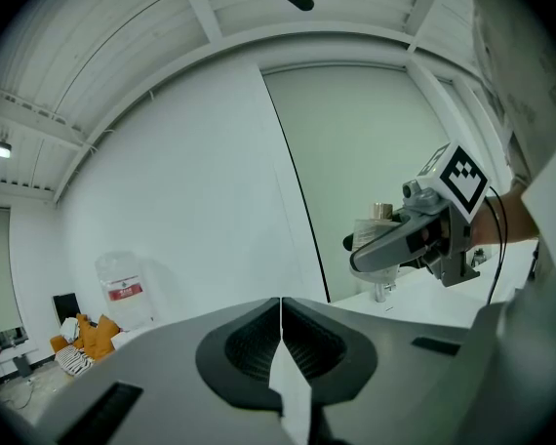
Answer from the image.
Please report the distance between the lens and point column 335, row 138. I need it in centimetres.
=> 89.2 centimeters
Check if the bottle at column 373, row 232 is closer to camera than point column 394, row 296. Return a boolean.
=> true
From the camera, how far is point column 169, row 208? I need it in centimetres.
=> 79.8 centimeters
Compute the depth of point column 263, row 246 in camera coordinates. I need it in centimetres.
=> 72.1 centimeters
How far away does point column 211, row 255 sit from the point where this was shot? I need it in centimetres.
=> 75.0 centimeters
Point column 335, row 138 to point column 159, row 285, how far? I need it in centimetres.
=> 153.5 centimeters
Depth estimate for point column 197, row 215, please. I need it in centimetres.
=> 77.3 centimeters
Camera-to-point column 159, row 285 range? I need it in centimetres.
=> 77.5 centimeters
